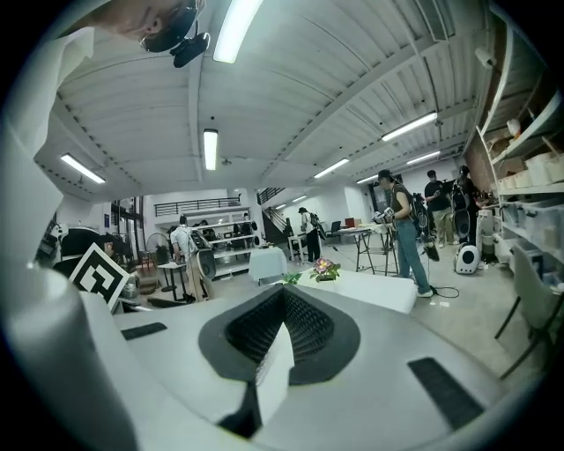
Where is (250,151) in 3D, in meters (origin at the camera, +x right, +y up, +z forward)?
(-0.800, 1.636, 2.847)

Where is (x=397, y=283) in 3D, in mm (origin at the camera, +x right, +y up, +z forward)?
(462, -255, 419)

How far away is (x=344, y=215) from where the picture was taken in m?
4.847

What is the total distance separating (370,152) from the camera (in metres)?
3.139

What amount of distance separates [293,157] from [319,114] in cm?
159.9

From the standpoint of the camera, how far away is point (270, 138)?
252.3cm

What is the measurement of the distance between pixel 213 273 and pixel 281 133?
2.807 m

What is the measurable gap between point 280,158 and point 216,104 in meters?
2.048

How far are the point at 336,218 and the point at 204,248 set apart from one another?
463.5cm

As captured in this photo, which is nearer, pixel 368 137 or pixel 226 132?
pixel 226 132

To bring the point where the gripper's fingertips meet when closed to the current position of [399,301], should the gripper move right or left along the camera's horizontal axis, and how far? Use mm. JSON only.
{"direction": "right", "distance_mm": 384}

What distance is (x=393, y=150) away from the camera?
10.519ft

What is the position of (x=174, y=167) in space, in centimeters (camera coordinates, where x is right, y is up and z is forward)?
(-279.7, 134.6, 265.1)

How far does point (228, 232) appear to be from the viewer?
364.3cm

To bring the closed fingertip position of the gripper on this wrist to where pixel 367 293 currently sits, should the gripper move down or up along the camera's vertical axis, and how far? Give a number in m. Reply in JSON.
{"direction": "down", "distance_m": 0.225}

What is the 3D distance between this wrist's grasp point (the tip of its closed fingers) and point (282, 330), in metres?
0.323

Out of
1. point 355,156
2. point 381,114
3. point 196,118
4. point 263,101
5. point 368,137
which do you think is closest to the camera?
point 196,118

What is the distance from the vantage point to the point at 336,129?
2.443 m

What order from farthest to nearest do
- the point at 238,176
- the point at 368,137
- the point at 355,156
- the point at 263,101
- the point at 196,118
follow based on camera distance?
1. the point at 238,176
2. the point at 355,156
3. the point at 368,137
4. the point at 263,101
5. the point at 196,118

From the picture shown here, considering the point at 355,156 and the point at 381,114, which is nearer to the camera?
the point at 381,114

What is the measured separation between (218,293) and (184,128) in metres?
3.113

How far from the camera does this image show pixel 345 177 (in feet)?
15.407

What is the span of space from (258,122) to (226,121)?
0.558 meters

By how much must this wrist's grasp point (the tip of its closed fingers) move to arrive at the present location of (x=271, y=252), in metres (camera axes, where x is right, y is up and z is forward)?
(-0.255, -0.570, 2.493)

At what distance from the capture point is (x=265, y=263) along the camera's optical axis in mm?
2525

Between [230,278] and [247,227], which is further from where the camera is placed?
[247,227]

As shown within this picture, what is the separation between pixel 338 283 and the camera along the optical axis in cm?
57.1
